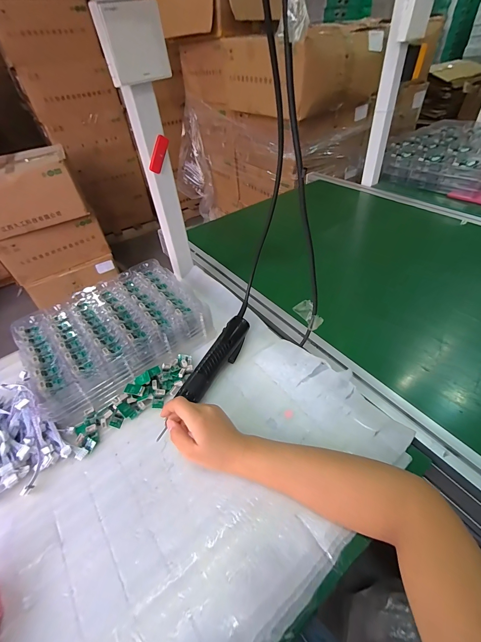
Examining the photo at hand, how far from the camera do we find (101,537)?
1.076ft

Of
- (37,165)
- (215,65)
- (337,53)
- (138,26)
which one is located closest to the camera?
(138,26)

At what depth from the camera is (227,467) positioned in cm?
33.3

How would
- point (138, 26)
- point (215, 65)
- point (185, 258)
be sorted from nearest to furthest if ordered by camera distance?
point (138, 26)
point (185, 258)
point (215, 65)

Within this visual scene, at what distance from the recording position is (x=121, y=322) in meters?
0.500

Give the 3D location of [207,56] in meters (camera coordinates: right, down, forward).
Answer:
(-0.202, -1.599, 1.767)

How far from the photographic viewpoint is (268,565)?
0.299 meters

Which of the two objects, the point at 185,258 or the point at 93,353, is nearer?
the point at 93,353

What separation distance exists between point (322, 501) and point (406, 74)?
1.139m

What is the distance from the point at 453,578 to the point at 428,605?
0.090 ft

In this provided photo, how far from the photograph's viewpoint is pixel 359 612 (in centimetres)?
67.8

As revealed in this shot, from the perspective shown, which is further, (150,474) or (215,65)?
(215,65)

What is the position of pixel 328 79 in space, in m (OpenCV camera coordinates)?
(0.398, -1.086, 1.313)

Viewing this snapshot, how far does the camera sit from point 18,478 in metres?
0.376

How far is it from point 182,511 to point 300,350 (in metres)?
0.278

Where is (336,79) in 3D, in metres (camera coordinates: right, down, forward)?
(0.437, -1.100, 1.330)

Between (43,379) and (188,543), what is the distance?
0.298 metres

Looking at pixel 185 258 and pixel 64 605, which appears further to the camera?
pixel 185 258

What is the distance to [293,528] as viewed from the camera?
0.319 meters

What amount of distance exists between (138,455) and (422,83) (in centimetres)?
239.4

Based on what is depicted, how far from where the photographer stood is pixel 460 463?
0.358 m

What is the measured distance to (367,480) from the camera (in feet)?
0.983

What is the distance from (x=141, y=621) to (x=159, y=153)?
628 millimetres
